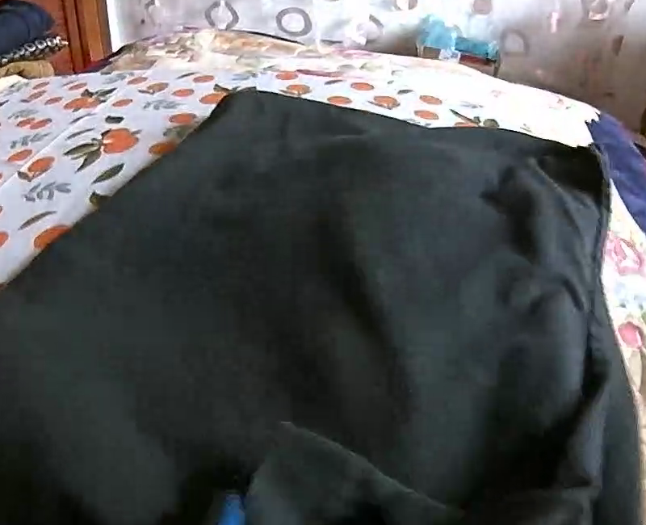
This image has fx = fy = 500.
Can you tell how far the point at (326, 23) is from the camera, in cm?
roughly 197 centimetres
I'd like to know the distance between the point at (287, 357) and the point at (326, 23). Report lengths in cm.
roughly 209 centimetres
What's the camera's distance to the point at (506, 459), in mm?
roughly 142 millimetres
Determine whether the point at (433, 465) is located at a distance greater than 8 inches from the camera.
nope
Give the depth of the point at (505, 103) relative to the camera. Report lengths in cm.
roughly 122 centimetres
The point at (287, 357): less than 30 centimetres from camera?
yep
